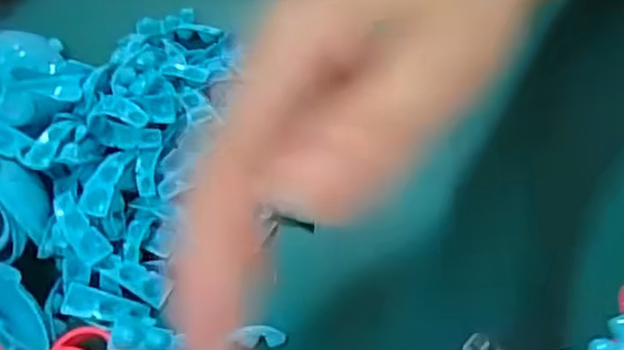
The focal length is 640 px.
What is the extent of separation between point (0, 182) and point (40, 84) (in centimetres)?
6.5

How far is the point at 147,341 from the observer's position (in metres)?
0.253

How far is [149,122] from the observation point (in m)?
0.271

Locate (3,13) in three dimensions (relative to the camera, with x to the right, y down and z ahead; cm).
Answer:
(-15.2, -8.2, 35.9)

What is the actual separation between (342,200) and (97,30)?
0.257 metres

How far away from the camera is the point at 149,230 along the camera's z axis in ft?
0.879

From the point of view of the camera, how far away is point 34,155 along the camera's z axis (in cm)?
27.1

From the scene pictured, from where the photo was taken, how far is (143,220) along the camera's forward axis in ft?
0.881

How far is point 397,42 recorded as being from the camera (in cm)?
15.9

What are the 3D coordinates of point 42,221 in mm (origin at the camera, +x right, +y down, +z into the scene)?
(-99, 18, 267)

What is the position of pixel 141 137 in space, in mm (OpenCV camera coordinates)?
(-65, -15, 272)

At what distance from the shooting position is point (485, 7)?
0.561ft

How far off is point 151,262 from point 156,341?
0.031 meters

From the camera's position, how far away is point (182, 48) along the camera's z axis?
0.318 m

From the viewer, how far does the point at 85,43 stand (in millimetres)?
344

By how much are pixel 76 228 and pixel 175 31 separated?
0.376 feet
